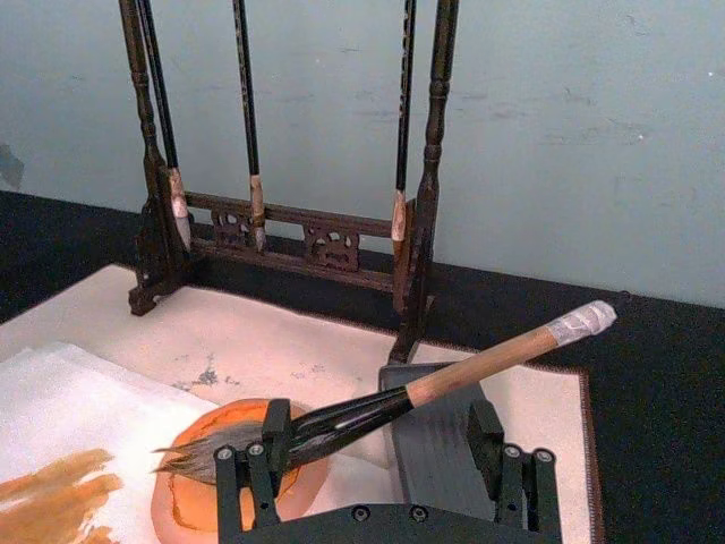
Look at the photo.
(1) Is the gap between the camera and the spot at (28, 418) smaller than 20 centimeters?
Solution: no
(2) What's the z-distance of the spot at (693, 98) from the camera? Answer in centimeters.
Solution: approximately 36.8 centimeters
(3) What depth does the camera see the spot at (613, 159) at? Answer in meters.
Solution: approximately 0.410 meters
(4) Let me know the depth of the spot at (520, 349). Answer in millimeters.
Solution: approximately 233 millimeters
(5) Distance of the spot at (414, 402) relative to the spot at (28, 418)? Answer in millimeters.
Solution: approximately 269 millimeters
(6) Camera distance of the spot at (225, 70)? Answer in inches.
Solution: approximately 20.1 inches
